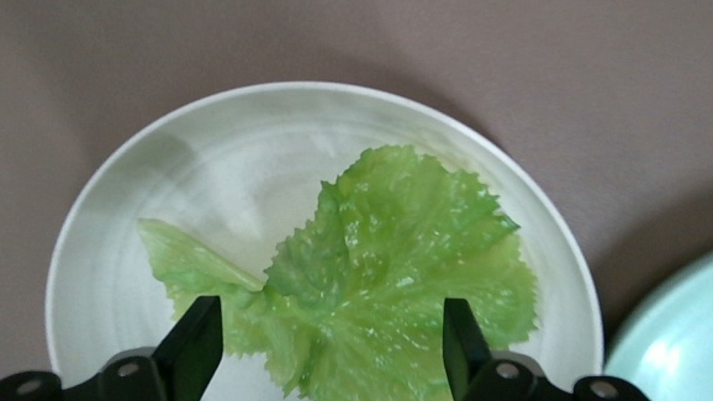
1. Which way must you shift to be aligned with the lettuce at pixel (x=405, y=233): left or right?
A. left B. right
B
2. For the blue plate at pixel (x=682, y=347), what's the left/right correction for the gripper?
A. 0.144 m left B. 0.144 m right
B
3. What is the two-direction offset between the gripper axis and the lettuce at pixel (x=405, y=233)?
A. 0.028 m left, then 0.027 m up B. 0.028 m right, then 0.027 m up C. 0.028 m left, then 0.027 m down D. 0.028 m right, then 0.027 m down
B
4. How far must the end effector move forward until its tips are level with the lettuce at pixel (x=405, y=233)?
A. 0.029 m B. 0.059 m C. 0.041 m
A
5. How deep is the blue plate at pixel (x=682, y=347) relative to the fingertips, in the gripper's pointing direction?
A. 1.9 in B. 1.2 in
B
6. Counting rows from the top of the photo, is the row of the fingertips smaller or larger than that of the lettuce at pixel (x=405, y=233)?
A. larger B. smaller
A
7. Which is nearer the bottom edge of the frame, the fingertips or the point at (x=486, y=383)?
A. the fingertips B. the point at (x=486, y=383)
B
